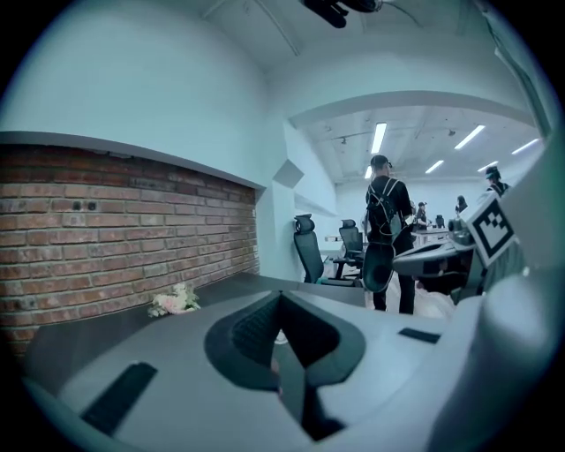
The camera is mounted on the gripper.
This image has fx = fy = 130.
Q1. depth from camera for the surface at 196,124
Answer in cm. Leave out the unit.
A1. 53

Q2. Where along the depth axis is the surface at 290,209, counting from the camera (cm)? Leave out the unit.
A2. 132

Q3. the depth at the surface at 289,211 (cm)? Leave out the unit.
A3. 127

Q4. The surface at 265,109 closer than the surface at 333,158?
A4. yes

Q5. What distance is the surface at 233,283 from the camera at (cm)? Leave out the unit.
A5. 72

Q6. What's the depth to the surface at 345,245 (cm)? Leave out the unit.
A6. 214

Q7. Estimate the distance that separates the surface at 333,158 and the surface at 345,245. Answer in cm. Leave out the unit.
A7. 280

